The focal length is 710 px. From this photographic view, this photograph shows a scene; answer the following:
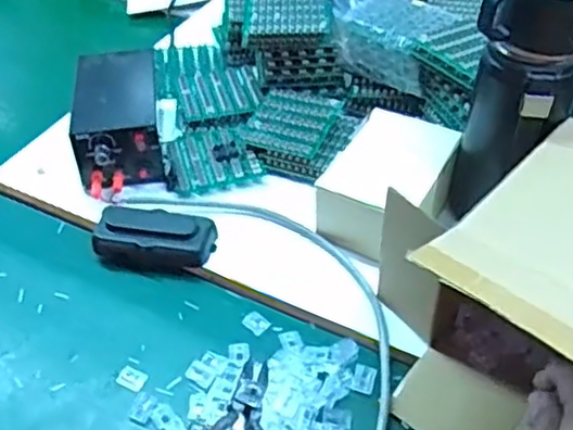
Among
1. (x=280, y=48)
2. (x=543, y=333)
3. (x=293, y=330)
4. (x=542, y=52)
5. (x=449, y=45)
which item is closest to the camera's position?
(x=543, y=333)

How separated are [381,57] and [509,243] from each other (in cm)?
31.9

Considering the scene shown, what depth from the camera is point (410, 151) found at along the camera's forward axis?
628 mm

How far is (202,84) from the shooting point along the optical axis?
0.785 metres

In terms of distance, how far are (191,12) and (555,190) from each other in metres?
0.618

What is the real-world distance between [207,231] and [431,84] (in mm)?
265

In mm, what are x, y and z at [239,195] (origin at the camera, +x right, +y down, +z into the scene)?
(-46, -18, 691)

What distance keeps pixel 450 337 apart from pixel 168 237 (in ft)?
0.819

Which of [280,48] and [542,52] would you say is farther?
[280,48]

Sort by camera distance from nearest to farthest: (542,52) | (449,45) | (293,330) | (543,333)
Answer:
1. (543,333)
2. (542,52)
3. (293,330)
4. (449,45)

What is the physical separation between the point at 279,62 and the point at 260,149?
0.115m

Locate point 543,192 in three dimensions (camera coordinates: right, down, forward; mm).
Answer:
(179, -16, 503)

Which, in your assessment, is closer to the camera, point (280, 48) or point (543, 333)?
point (543, 333)

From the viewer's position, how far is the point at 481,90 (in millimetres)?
579

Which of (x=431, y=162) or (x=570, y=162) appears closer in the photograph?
(x=570, y=162)

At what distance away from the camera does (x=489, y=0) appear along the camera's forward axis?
1.652ft

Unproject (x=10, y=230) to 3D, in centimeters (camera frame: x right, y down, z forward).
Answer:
(-26.3, 1.5, 67.2)

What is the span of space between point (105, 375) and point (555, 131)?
0.397 m

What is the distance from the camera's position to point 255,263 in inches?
24.76

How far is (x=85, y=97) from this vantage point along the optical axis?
67.4cm

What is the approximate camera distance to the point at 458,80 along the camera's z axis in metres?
0.659

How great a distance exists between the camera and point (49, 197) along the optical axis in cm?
70.9

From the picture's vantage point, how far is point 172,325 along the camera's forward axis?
58.7 cm
